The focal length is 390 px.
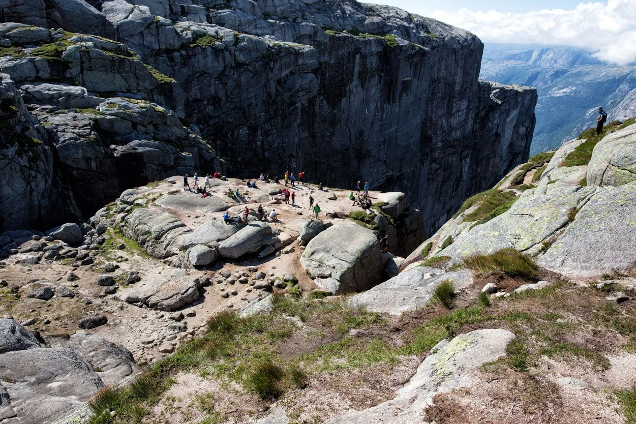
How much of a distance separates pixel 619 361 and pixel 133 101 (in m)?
48.4

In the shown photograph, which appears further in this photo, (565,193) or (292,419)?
(565,193)

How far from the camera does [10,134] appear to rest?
32.0 metres

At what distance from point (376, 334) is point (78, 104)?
42.3m

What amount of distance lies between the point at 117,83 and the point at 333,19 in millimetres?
46912

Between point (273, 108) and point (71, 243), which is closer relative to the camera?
point (71, 243)

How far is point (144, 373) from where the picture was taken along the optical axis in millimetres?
11441

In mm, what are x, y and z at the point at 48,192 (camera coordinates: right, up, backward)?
(-22952, 1607, -34019)

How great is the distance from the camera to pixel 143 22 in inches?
2232

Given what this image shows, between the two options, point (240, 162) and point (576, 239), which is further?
point (240, 162)

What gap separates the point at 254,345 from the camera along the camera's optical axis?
1258cm

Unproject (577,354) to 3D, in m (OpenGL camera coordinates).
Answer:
(5.76, -3.16, -8.45)

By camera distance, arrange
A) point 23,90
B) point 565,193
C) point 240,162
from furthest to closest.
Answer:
point 240,162, point 23,90, point 565,193

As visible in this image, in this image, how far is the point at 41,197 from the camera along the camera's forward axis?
3317 centimetres

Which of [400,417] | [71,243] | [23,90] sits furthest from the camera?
[23,90]

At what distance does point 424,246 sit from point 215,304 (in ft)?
44.2

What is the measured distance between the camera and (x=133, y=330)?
20236 millimetres

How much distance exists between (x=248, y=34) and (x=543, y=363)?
6824cm

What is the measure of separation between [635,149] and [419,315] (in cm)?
1276

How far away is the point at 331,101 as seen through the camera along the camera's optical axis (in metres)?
73.3

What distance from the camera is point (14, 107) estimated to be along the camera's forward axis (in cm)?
3314

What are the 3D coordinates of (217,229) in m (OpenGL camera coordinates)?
(-6.93, -1.23, -27.29)

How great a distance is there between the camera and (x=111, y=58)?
152 feet
